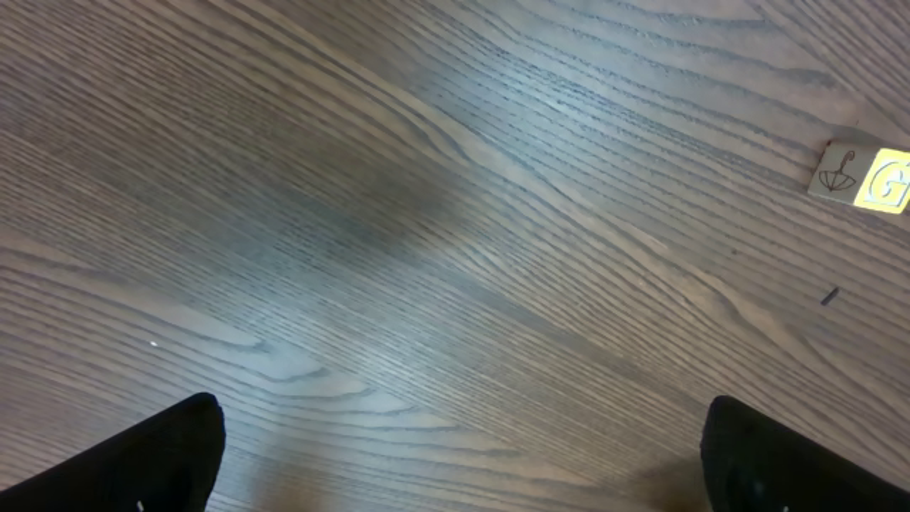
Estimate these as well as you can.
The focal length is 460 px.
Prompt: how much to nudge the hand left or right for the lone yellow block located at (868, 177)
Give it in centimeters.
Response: 20.7 cm to the right.

